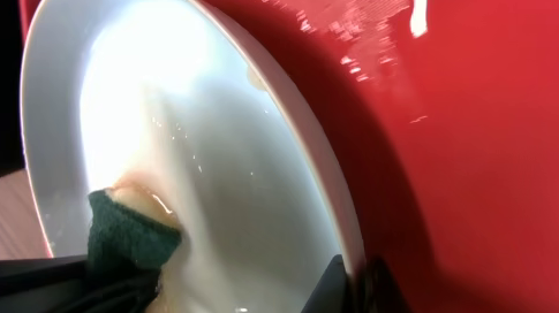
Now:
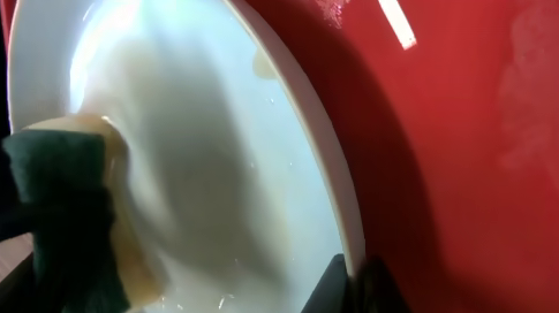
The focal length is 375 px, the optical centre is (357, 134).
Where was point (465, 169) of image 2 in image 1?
[556, 140]
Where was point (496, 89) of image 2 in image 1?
out of view
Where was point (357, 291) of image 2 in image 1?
on the gripper
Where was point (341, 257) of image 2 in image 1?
on the gripper
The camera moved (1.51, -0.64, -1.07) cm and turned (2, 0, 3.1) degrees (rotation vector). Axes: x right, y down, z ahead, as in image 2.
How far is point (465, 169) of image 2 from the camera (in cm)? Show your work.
Same point in image 1: (556, 140)
Lens distortion: small
Corrected for the turn = (556, 140) rotated by (-2, 0, -3.1) degrees = (557, 142)
Parallax in x = 557 - 465 = 92 px
Pixels from centre = 557 - 357 = 200 px
Depth = (focal length * move right - pixels from centre * move ahead) / parallax = (375 * 1.51 - 200 * (-1.07)) / 92 = (566.25 - (-214)) / 92 = 780.25 / 92 = 8.5 cm
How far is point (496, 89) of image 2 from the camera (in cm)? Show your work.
Same point in image 1: out of view, so can't triangulate
Depth by eye ≈ 7.7 cm
